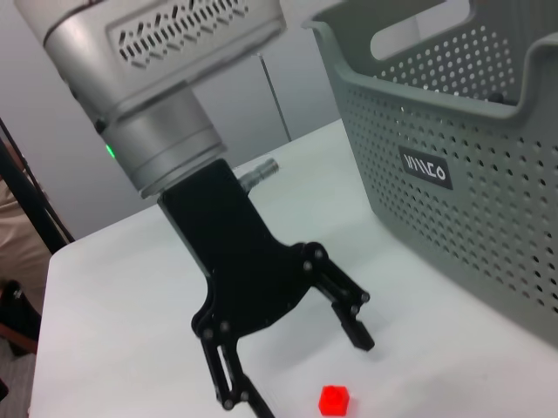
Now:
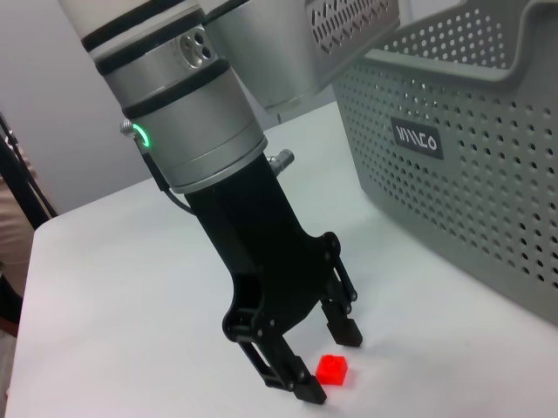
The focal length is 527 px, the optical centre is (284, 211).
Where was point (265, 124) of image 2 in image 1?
[274, 141]
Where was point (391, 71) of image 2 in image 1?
[397, 102]
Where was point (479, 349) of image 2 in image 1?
[496, 383]
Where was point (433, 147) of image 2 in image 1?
[442, 177]
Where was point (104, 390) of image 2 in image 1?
out of view
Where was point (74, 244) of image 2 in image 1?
[88, 272]
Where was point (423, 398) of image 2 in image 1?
out of view
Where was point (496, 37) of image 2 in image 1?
[503, 52]
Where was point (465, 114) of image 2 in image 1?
[472, 147]
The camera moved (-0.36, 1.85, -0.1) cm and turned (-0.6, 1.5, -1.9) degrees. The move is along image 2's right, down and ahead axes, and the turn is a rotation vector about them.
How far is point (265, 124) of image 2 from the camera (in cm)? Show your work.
Same point in image 1: (274, 141)
Lens distortion: small
Corrected for the turn = (274, 141) rotated by (0.6, -1.5, 1.9) degrees = (263, 135)
Disparity in y = 135 − 124 = 11 px
Pixels from centre = 135 − 211 = -76 px
Depth = (focal length × move down − pixels from centre × move ahead) ÷ disparity = (527 × 1.85 − (-76) × (-0.1)) ÷ 11 = (974.95 − 7.6) ÷ 11 = 967.35 ÷ 11 = 87.9 cm
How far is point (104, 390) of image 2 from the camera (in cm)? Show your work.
Same point in image 1: out of view, so can't triangulate
Depth ≈ 38.8 cm
